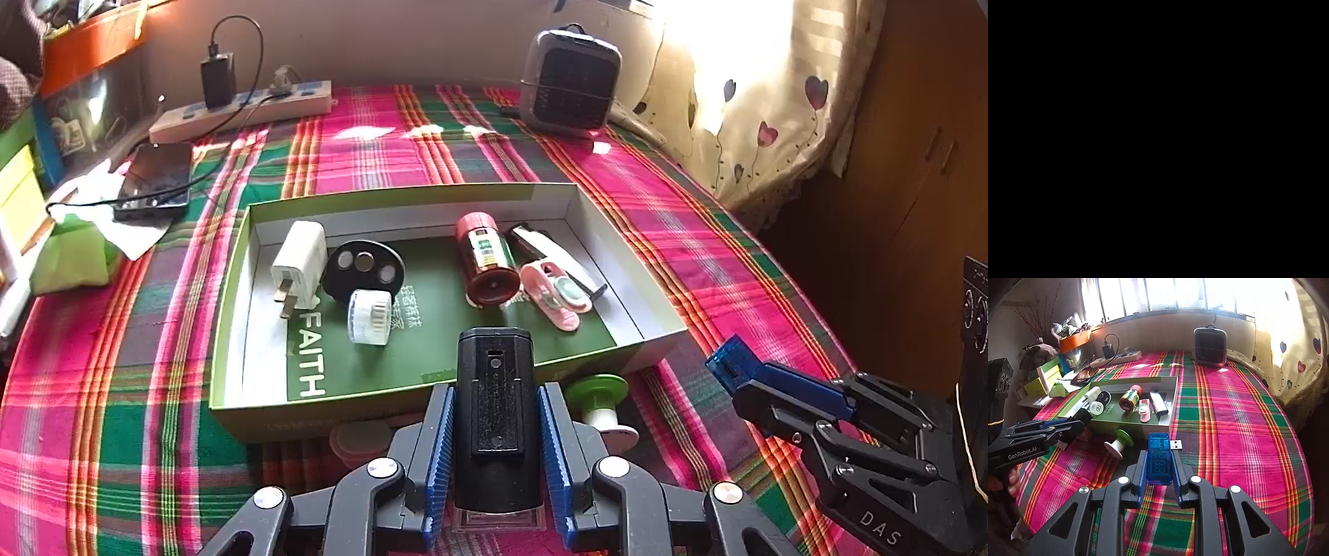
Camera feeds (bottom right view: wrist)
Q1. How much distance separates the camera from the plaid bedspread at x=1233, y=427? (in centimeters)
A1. 19.9

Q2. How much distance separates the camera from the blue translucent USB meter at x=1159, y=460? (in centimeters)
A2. 11.6

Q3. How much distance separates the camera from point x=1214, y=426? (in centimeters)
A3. 20.7

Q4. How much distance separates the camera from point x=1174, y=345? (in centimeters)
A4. 56.5

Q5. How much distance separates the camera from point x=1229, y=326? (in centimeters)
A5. 41.7

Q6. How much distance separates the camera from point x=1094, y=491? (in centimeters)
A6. 6.9

